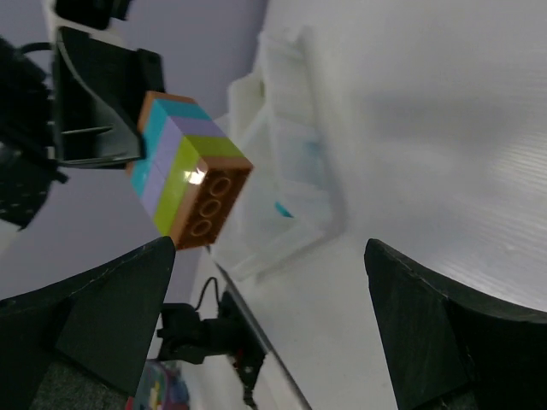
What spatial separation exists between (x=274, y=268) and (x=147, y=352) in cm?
41.5

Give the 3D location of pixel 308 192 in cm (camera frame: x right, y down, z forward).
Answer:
(3.4, -1.3, 40.9)

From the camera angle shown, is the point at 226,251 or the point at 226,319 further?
the point at 226,319

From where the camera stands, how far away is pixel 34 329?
0.221ft

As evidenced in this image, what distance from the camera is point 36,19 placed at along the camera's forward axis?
23.05 inches

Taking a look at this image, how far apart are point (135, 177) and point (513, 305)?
211 mm

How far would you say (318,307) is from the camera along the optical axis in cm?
42.6

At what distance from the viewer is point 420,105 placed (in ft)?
1.062

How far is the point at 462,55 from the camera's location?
291mm

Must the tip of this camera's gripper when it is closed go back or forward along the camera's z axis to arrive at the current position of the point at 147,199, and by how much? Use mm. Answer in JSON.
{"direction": "forward", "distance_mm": 62}

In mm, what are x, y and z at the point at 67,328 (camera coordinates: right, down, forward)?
(-50, 29, 77)

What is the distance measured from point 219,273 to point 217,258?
17.9 centimetres

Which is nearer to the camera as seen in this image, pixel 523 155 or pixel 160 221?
pixel 160 221

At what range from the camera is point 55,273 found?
2.389ft

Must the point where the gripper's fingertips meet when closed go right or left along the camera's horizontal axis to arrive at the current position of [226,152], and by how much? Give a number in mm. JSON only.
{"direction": "left", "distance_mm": 24}

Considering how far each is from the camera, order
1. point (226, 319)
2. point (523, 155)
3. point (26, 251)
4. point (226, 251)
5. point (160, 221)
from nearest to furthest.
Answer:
point (160, 221) < point (523, 155) < point (226, 251) < point (226, 319) < point (26, 251)

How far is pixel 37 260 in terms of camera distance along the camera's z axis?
2.305ft

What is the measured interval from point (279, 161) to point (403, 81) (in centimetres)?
16.1

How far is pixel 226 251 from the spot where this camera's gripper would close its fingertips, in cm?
44.0

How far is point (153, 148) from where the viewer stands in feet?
0.661

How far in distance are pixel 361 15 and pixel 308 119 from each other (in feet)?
0.480

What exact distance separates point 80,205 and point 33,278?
0.187 meters

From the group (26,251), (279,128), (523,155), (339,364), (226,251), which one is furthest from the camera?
(26,251)

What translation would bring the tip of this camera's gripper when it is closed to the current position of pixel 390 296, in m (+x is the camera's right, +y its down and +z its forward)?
(0.043, 0.013, -0.035)

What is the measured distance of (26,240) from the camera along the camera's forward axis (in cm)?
68.3

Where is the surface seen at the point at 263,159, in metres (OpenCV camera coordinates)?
(-0.026, -0.069, 0.527)

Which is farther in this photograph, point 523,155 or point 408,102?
point 408,102
